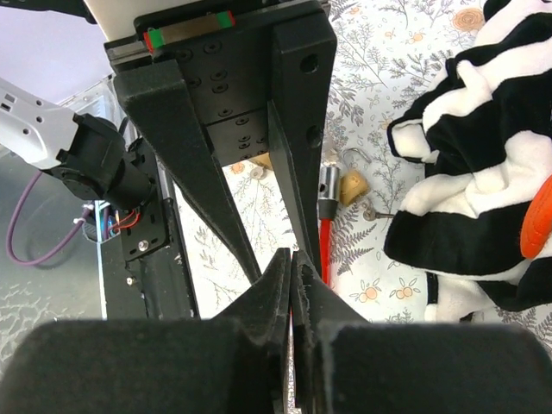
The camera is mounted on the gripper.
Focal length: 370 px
Roughly how much farther back than the surface at (226, 132) is the surface at (398, 282)?
A. 20.2 cm
B. 36.9 cm
C. 11.0 cm
D. 6.0 cm
Answer:
A. 20.2 cm
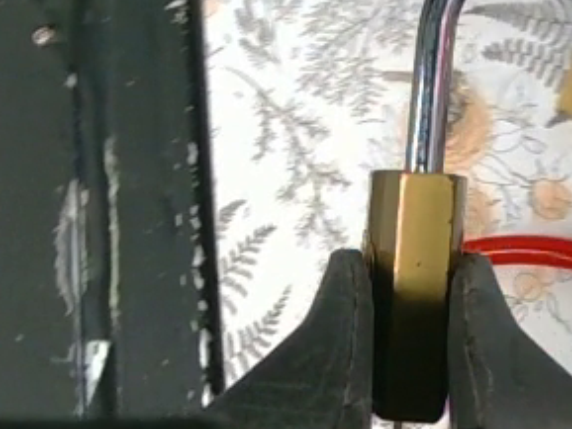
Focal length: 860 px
Roughly how much farther back than the surface at (569, 141) is the surface at (52, 344)?
A. 3.5 cm
B. 6.5 cm
C. 1.9 cm
D. 12.0 cm
Answer:
B. 6.5 cm
